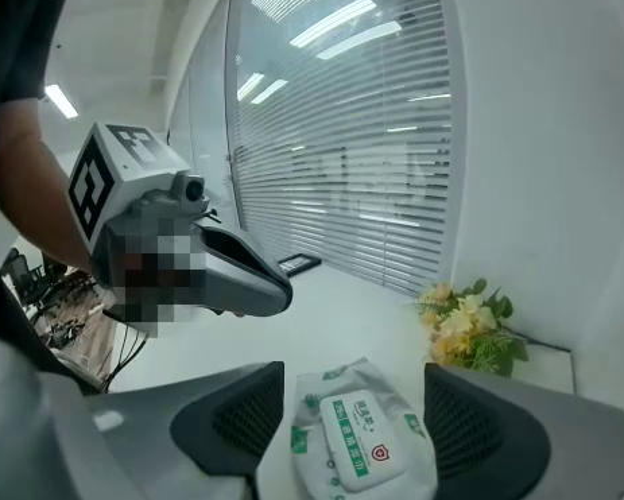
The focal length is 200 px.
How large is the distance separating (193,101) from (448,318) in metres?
2.296

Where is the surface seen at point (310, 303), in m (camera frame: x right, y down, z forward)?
(-0.005, 0.129, 0.483)

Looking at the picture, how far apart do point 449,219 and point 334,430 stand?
391mm

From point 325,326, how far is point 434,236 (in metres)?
0.307

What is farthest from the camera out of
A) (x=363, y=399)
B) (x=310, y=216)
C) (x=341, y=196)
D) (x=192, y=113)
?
(x=192, y=113)

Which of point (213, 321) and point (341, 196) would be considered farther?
point (341, 196)

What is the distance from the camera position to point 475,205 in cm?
29.0

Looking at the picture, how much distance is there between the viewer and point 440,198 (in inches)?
14.33

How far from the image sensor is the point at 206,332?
423 mm

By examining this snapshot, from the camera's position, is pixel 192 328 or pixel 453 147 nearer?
pixel 453 147

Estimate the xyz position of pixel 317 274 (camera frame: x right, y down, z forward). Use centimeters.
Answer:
(1.6, 7.5, 63.3)

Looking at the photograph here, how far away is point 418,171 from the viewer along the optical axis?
38.4 centimetres

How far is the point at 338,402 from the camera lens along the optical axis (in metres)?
0.193

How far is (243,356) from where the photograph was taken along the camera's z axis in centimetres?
34.5

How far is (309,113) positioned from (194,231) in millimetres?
592

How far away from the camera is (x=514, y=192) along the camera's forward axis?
22.9 cm

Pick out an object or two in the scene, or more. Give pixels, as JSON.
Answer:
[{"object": "wet wipes pack", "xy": [364, 460]}]

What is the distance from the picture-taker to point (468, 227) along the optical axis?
309 millimetres
